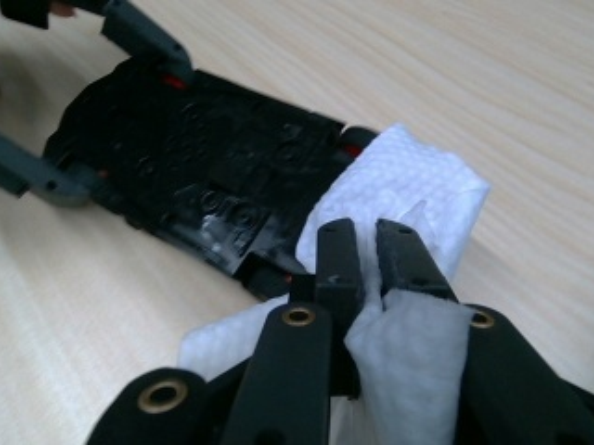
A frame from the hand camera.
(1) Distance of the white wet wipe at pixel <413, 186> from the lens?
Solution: 10.3 cm
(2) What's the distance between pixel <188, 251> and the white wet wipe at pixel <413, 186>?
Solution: 7.8 cm
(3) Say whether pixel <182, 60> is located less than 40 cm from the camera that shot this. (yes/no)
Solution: yes
